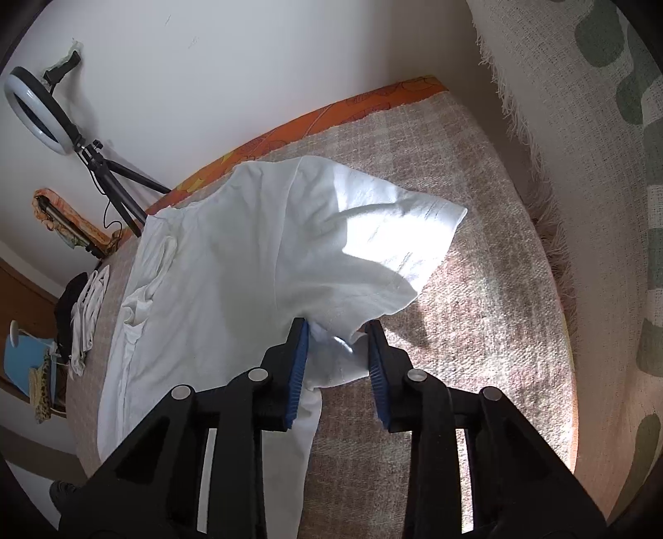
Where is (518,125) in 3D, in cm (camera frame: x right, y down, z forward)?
(13.6, -10.0, 13.1)

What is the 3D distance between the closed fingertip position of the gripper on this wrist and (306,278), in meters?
0.037

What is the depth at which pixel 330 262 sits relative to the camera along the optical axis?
0.148 meters

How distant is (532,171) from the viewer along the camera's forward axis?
0.132 meters

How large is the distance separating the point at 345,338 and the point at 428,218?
0.075m

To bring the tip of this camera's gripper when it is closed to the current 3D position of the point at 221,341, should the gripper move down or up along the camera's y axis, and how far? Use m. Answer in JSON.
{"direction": "down", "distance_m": 0.019}

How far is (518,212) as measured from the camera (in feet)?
0.376

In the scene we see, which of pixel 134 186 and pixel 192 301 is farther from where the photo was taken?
pixel 134 186

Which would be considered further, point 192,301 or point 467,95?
point 467,95

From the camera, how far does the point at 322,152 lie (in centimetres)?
22.5

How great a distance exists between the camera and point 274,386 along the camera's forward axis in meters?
0.075

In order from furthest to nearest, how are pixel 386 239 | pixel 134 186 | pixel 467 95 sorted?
1. pixel 134 186
2. pixel 467 95
3. pixel 386 239

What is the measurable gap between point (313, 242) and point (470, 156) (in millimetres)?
124

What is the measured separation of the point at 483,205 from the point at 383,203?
0.206 ft

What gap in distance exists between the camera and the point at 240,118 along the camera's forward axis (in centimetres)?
31.0

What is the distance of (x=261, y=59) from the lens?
0.232 meters

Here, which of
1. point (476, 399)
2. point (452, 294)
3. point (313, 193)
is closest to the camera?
point (476, 399)

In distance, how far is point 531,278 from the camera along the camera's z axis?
9.8cm

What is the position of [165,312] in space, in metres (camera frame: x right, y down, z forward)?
(-0.168, 0.051, 0.214)

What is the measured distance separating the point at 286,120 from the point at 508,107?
0.283 metres

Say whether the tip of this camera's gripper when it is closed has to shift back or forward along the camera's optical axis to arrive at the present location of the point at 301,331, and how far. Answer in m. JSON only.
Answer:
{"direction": "back", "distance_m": 0.020}

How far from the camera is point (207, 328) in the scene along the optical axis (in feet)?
0.569

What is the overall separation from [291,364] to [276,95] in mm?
329

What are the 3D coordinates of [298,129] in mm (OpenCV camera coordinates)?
(-44, -169, 293)

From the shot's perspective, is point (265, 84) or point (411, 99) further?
point (265, 84)

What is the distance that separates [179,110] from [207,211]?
19.0cm

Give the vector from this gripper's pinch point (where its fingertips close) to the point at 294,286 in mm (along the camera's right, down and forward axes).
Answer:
(-24, -22, 22)
